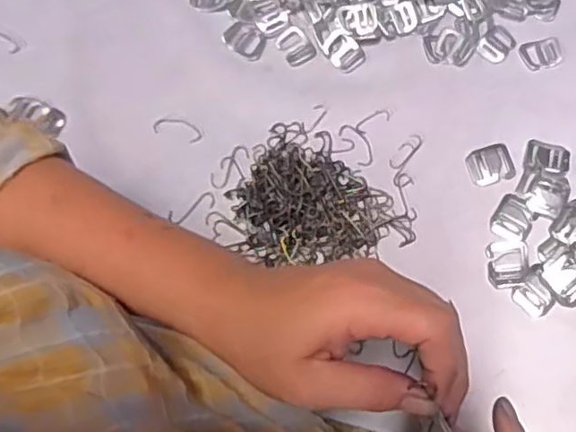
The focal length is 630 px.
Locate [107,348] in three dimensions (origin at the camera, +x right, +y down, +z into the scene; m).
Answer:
(-0.067, 0.053, 0.276)

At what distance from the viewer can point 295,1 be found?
543 mm

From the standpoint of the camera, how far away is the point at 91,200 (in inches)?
13.36

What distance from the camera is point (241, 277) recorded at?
0.991 feet

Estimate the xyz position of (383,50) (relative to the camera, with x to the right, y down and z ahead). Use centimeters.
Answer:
(8.3, -13.8, 52.3)

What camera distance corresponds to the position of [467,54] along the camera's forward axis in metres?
0.51

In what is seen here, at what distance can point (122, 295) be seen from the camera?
317 mm

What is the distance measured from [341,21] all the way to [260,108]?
0.10 meters

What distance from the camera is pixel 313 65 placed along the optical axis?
53.1 centimetres

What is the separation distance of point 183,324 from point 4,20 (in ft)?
1.31

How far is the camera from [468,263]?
0.45 m

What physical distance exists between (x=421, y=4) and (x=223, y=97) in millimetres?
181

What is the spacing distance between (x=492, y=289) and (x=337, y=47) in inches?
9.31

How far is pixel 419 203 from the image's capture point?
477 millimetres

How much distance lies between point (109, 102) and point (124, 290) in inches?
10.96

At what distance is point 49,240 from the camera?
0.32 m

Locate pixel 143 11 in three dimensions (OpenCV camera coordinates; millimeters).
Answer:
(-113, -173, 581)
